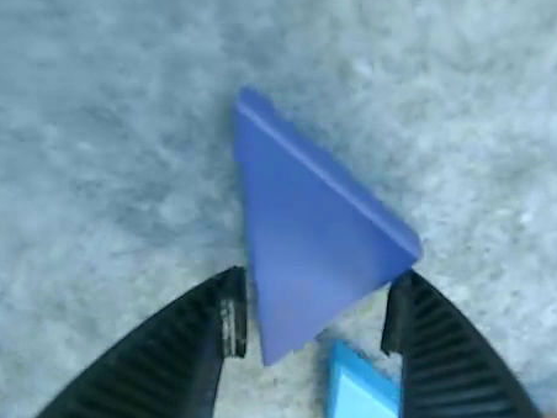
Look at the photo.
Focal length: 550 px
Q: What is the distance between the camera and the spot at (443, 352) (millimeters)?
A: Close to 97 mm.
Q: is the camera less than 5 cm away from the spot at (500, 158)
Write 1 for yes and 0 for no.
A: 0
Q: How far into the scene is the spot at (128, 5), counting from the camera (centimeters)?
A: Roughly 9.4 cm.
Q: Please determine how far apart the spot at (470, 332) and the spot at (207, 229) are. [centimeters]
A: Straight line: 5.6 cm.
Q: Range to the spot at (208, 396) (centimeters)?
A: Close to 10.4 cm.
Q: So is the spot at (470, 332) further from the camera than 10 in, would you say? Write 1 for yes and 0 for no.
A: 0
